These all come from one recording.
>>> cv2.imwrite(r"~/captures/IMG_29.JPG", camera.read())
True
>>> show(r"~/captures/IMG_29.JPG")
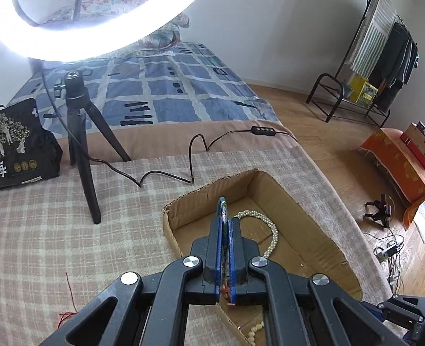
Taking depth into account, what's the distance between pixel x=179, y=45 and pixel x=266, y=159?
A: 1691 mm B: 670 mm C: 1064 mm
C: 1064 mm
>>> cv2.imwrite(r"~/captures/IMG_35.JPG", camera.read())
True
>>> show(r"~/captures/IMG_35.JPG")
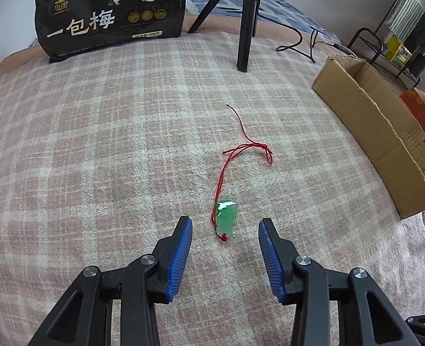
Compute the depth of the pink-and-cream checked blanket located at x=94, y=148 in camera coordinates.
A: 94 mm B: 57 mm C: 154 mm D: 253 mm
C: 154 mm
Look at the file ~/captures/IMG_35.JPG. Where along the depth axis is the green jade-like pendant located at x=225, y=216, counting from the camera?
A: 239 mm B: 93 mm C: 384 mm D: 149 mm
D: 149 mm
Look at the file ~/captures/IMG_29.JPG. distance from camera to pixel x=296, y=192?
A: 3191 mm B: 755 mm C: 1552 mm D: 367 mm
D: 367 mm
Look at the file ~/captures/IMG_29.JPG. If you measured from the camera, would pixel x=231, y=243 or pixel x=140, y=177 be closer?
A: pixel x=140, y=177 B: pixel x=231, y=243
B: pixel x=231, y=243
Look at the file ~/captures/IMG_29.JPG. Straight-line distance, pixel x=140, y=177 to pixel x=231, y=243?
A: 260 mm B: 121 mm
A: 260 mm
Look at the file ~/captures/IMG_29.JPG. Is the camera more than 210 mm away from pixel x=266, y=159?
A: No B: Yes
B: Yes
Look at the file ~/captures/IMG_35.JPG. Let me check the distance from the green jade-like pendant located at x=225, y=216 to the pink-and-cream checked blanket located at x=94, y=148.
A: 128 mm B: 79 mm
A: 128 mm
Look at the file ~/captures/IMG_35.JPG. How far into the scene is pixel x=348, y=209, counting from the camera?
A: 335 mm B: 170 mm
B: 170 mm
